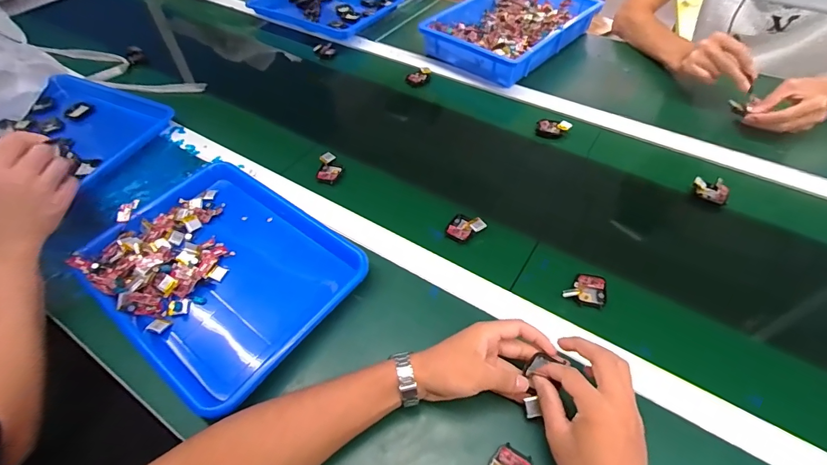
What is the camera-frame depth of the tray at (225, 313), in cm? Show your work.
Edge pixels: (348, 240), (186, 404)
True span parallel to the image plane: about 31.0 cm
Apparent span = sqrt((348 - 186)^2 + (404 - 240)^2) = 231 px
Focal length: about 400 px
Depth = focal length * true span / apparent span = 400 * 31.0 / 231 = 53.7 cm
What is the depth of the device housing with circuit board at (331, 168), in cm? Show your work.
Edge pixels: (329, 152), (329, 184)
True span parallel to the image plane: about 5.3 cm
Apparent span = 184 - 152 = 32 px
Depth = focal length * true span / apparent span = 400 * 5.3 / 32 = 66.2 cm
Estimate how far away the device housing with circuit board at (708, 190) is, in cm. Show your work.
Edge pixels: (693, 191), (729, 191)
True span parallel to the image plane: about 5.5 cm
Apparent span = 729 - 693 = 36 px
Depth = focal length * true span / apparent span = 400 * 5.5 / 36 = 61.1 cm
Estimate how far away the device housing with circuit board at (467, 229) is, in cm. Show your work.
Edge pixels: (445, 227), (486, 227)
True span parallel to the image plane: about 5.9 cm
Apparent span = 486 - 445 = 41 px
Depth = focal length * true span / apparent span = 400 * 5.9 / 41 = 57.6 cm
